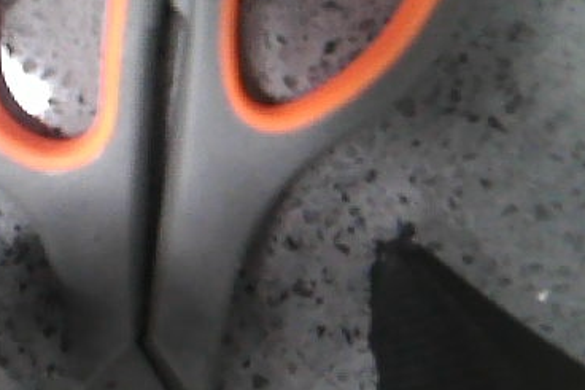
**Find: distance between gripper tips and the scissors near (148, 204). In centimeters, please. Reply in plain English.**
That's about 1.7 cm.

